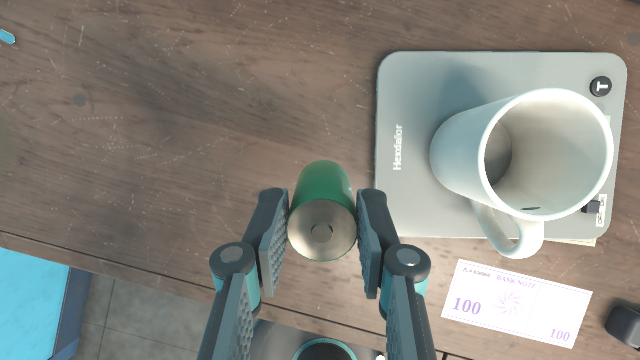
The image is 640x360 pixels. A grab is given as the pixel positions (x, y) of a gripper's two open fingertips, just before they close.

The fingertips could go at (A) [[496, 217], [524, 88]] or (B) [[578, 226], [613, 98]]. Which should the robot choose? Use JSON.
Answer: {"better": "A", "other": "slips"}

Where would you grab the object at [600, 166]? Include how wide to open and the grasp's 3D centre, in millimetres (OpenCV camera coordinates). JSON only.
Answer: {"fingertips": [[507, 218], [520, 88]], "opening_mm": 90, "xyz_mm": [134, -17, 209]}

